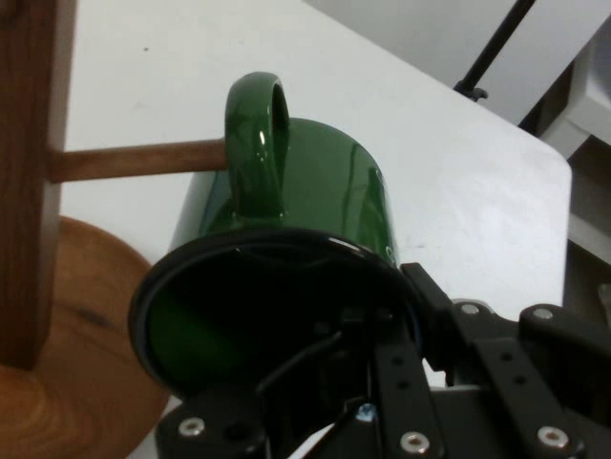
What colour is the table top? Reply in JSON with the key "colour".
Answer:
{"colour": "white"}
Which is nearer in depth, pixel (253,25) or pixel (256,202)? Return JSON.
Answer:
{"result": "pixel (256,202)"}
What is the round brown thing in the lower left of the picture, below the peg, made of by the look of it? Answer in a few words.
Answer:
Wood, by its look
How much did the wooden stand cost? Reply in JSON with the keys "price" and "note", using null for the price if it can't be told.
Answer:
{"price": null, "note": "The price can't be told from the photo."}
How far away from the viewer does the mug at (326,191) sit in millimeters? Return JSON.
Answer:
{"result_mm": 168}
